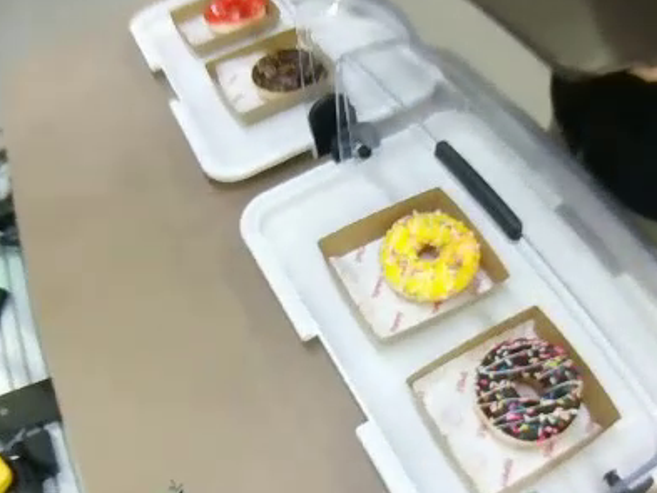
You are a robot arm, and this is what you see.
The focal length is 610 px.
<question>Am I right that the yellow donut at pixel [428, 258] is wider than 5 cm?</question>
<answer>yes</answer>
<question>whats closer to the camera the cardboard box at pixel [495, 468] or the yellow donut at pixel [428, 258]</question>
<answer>the cardboard box</answer>
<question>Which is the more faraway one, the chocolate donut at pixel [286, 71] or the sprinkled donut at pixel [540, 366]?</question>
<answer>the chocolate donut</answer>
